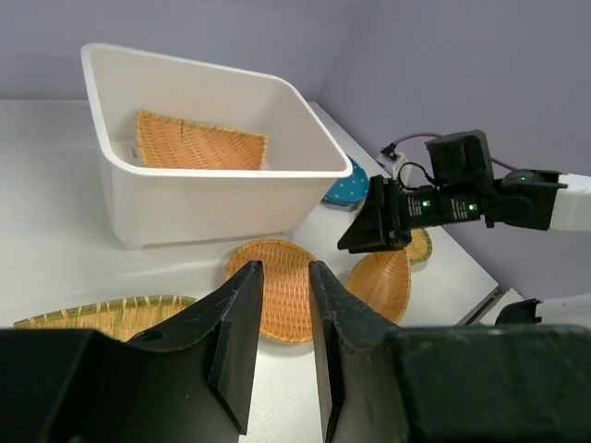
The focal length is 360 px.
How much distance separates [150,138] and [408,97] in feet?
2.04

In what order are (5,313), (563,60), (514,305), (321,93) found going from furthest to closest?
(321,93)
(563,60)
(514,305)
(5,313)

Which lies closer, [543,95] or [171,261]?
[171,261]

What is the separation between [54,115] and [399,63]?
2.451 feet

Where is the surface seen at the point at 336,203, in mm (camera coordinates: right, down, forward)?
(80, -48, 752)

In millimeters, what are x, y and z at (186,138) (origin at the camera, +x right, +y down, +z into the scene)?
(-191, -151, 620)

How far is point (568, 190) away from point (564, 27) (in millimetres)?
438

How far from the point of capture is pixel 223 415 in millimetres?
79

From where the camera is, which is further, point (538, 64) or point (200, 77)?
point (538, 64)

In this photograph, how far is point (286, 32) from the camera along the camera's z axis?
2.739 feet

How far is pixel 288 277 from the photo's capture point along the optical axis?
56.0 cm

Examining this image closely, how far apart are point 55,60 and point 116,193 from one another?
0.37 meters

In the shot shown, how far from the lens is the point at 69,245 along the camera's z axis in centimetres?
45.6

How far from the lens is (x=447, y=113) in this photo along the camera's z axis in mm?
829

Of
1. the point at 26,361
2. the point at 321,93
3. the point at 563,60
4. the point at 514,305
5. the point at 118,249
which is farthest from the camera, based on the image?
the point at 321,93

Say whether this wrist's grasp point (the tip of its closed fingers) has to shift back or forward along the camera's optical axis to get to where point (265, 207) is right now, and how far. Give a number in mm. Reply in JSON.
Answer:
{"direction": "forward", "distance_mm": 355}

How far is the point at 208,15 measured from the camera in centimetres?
69.0

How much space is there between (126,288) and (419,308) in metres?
0.48

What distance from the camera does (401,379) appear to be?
0.103 ft

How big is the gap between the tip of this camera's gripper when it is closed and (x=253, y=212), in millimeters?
365

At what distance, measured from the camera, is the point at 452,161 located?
445 mm

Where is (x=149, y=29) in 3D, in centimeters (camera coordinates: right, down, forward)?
(-26.8, -35.4, 64.4)

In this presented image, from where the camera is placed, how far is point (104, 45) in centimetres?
49.4

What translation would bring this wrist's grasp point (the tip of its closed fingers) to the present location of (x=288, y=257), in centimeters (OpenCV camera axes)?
(-0.9, 3.4, 43.3)

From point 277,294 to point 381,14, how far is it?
75.4cm

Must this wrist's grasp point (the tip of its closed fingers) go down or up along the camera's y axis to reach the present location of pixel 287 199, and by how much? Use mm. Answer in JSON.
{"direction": "up", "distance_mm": 54}

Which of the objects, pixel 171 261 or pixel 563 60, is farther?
pixel 563 60
